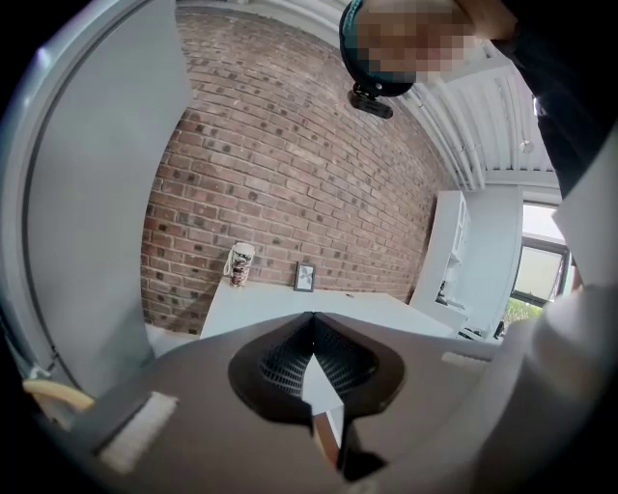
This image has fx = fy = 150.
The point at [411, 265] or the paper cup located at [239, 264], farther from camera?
The point at [411, 265]
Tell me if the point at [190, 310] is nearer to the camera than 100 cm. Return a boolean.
True
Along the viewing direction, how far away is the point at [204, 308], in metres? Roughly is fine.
0.59 m
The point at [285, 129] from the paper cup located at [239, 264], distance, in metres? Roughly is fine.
0.66 m
